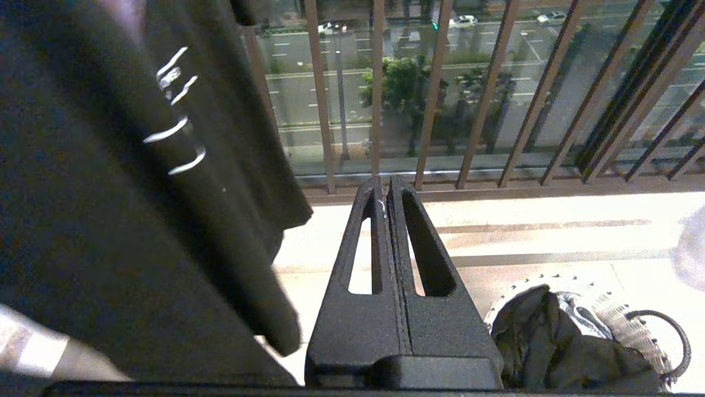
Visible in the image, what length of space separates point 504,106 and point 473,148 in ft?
0.42

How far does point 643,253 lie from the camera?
1.20 meters

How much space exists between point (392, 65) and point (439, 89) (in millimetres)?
129

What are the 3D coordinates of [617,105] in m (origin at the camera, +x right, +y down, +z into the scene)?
(0.661, -0.234, 0.886)

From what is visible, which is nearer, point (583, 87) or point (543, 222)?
point (583, 87)

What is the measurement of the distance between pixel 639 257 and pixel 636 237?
0.400ft

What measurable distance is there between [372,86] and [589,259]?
98.0 centimetres

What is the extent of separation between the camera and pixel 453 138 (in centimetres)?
94.1

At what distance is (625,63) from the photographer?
79.5 centimetres

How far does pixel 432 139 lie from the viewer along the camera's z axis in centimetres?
94.2

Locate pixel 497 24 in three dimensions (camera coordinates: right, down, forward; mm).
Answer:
(287, -344, 707)

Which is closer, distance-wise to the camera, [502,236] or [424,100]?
[424,100]

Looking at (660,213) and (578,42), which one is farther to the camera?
(660,213)

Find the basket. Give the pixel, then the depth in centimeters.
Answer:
(617, 325), 82.9 centimeters

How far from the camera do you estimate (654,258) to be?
1.22 meters

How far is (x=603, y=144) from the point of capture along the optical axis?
956 mm

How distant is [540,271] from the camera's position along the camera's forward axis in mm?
1213

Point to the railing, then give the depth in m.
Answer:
[484,110], 0.860 m

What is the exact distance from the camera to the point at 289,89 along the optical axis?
2.667 feet
